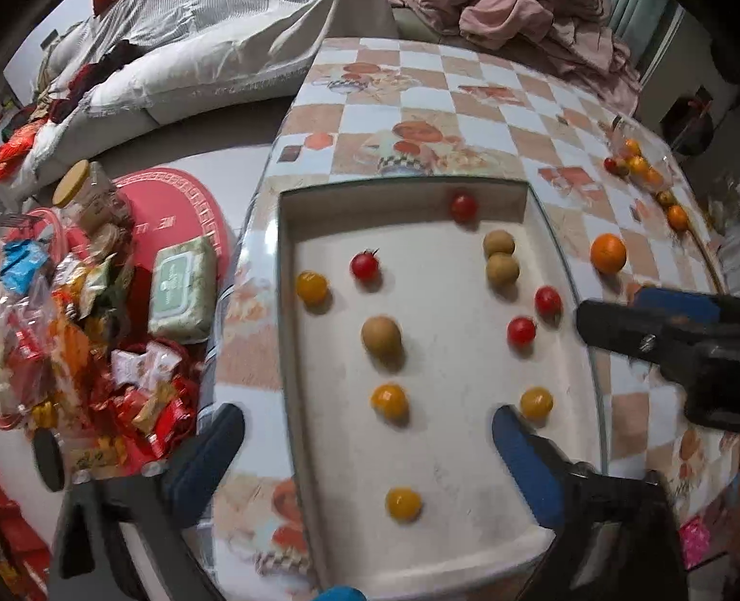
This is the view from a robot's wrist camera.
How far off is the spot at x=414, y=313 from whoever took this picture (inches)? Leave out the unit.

8.2

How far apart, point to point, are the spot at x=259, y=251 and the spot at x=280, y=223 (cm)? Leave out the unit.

3.9

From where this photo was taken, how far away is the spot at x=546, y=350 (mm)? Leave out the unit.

200

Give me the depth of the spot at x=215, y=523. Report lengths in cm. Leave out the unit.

15.1

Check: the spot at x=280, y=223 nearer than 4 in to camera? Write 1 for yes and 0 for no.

0

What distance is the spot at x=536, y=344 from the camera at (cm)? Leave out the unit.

20.1

